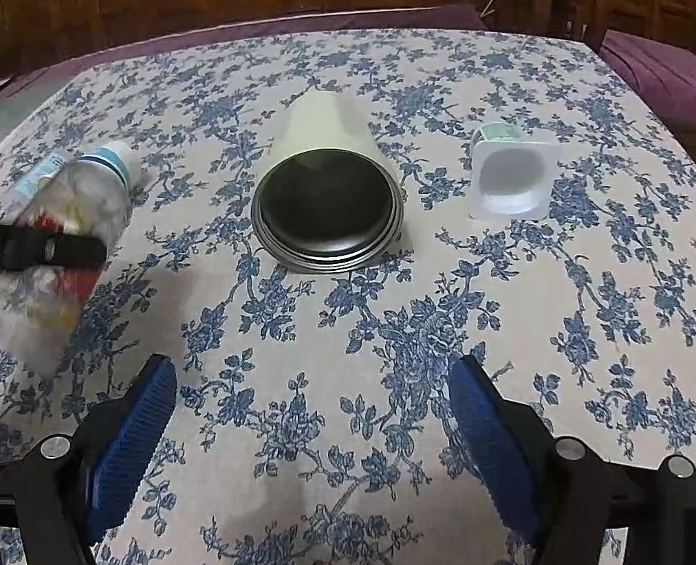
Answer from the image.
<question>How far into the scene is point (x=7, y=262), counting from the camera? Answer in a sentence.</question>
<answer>The estimated depth of point (x=7, y=262) from the camera is 10.8 centimeters.</answer>
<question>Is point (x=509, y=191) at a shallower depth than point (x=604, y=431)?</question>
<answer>no</answer>
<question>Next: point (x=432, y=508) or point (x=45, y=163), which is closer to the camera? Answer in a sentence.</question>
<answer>Measured from the camera, the closer of point (x=432, y=508) and point (x=45, y=163) is point (x=432, y=508).</answer>
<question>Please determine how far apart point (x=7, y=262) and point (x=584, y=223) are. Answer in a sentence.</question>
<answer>The distance of point (x=7, y=262) from point (x=584, y=223) is about 35.5 centimeters.</answer>
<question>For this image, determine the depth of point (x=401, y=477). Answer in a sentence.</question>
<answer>Seen from the camera, point (x=401, y=477) lies at a depth of 19.1 centimeters.</answer>
